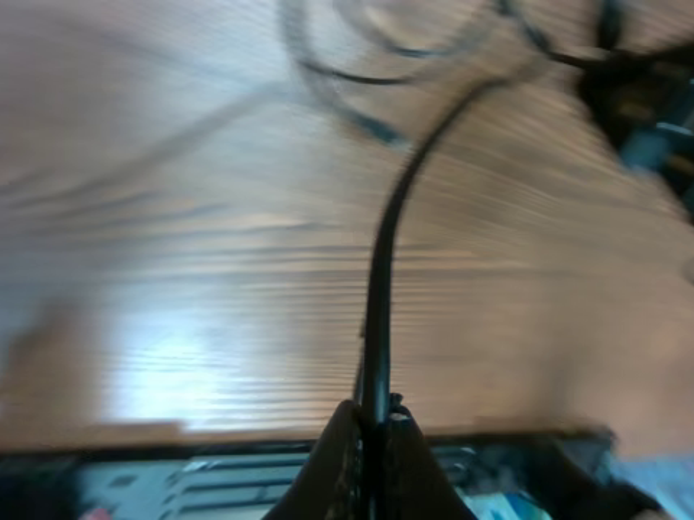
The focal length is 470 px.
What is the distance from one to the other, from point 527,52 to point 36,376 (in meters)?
0.46

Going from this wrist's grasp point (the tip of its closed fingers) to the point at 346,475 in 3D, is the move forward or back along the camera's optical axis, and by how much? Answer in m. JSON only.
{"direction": "back", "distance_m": 0.029}

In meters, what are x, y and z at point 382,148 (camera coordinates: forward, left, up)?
(0.375, -0.029, 0.089)

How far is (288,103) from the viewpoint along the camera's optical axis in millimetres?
340

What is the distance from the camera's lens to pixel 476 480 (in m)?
0.52

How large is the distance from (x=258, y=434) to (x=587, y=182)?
401mm

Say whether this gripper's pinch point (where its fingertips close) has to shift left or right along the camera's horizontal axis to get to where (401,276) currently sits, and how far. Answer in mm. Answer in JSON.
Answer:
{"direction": "right", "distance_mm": 43}

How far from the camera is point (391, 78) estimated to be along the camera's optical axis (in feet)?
1.18

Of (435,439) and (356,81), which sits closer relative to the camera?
(356,81)

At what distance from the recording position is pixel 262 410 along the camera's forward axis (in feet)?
1.36

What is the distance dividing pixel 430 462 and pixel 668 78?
21.8cm

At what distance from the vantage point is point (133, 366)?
364 mm

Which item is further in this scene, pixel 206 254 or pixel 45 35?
pixel 206 254

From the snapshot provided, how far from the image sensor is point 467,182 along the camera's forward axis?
413mm

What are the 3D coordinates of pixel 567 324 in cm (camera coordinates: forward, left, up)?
(51.9, -25.2, -7.4)

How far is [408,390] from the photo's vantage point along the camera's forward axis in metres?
0.47

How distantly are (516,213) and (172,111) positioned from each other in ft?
1.02

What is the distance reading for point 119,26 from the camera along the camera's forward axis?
29.2cm

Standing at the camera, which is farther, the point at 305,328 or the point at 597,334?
the point at 597,334

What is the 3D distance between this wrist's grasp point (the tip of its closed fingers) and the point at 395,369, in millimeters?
365

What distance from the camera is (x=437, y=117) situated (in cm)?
38.3

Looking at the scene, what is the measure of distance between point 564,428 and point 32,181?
1.998 ft

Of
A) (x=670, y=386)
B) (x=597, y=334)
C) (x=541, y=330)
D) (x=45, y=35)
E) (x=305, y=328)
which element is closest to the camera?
(x=45, y=35)

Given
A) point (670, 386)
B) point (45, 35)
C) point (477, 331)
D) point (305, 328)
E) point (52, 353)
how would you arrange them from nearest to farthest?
point (45, 35)
point (52, 353)
point (305, 328)
point (477, 331)
point (670, 386)

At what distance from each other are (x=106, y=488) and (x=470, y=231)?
14.23 inches

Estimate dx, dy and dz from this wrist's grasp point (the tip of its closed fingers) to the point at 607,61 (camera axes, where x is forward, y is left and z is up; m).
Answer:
(0.146, -0.134, 0.141)

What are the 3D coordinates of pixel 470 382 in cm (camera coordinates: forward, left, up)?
(49.4, -13.2, -13.1)
